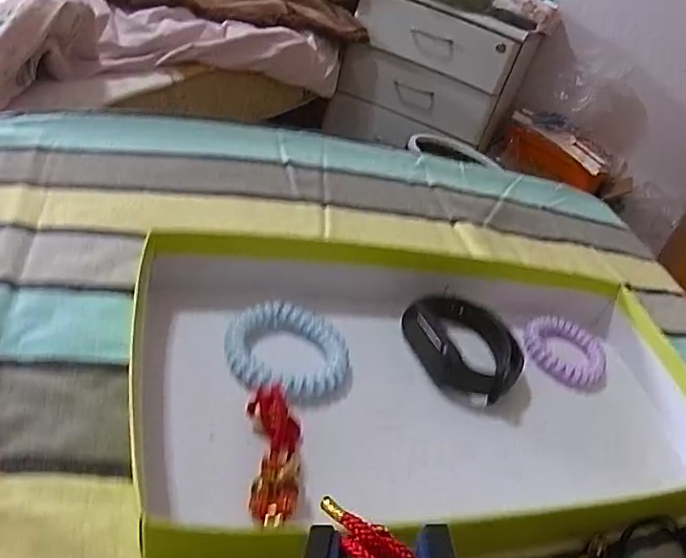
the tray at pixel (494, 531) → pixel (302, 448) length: 7.8 cm
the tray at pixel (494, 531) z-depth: 18.1 cm
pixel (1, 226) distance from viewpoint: 28.2 cm
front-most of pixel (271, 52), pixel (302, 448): pixel (302, 448)
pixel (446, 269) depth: 30.9 cm
